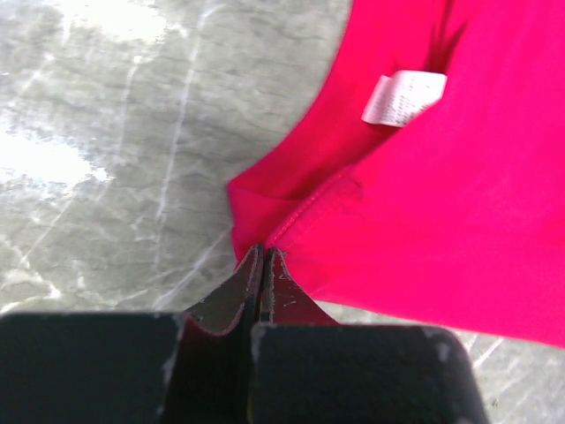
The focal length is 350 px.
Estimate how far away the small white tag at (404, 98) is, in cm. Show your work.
Real size ≈ 3.0 cm
Endpoints: (373, 94), (435, 102)
Size in the image = √((435 − 373)² + (102 − 94)²) = 63 px
Depth = focal length × real size ÷ size in the image = 350 × 3.0 ÷ 63 = 16.7 cm
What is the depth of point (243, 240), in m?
0.177
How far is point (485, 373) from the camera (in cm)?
33.3
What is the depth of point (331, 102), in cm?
17.3
